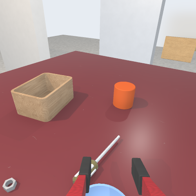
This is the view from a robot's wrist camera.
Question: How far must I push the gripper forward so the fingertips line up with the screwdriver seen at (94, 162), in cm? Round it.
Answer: 11 centimeters

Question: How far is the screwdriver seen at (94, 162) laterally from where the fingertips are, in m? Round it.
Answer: left: 0.02 meters

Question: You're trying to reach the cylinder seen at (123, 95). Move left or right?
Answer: right

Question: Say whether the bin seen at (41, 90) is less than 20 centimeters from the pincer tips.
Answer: no

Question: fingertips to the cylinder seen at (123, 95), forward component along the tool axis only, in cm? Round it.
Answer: 26 centimeters

